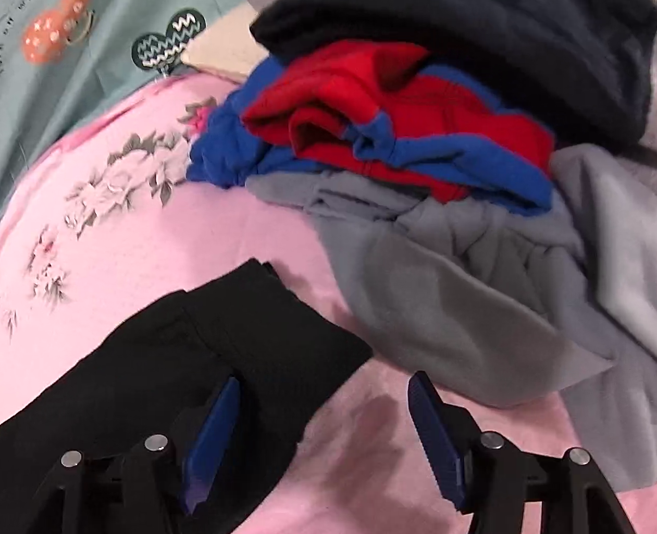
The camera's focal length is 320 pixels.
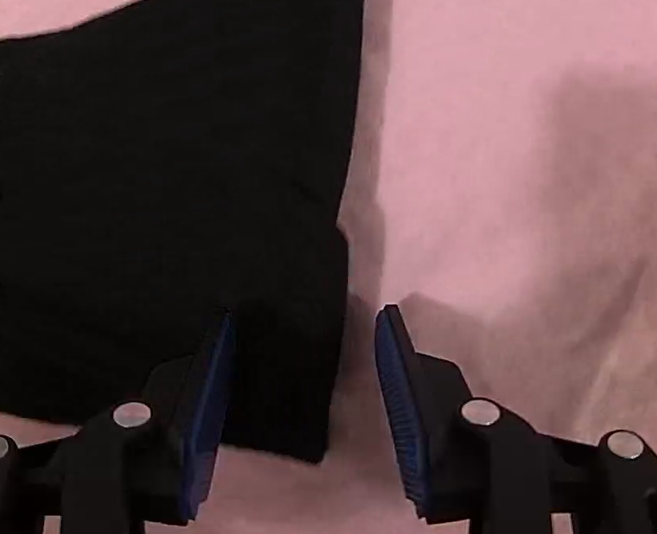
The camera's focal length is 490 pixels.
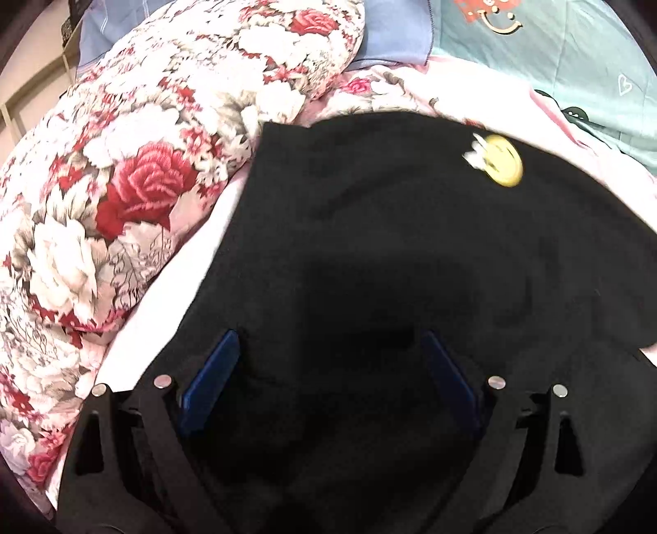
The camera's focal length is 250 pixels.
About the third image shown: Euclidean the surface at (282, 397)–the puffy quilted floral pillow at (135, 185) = 16 cm
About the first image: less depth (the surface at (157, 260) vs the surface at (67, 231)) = The surface at (157, 260)
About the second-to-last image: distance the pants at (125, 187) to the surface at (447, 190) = 12 cm
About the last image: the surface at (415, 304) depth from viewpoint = 12 cm
